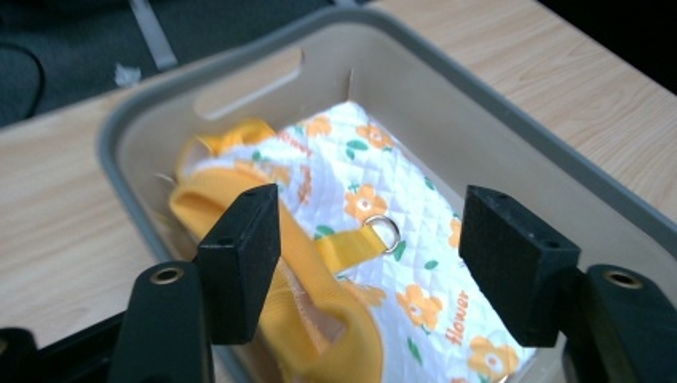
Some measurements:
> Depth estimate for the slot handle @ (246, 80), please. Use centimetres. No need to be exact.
23cm or so.
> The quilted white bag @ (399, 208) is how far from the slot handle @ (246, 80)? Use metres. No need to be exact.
Around 0.14m, point to point.
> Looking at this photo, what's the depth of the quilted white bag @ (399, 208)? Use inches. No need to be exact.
Roughly 10in from the viewpoint.
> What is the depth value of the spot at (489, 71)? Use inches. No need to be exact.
About 13in.
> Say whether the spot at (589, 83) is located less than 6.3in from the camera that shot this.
No.
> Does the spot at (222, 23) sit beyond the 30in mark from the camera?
Yes.
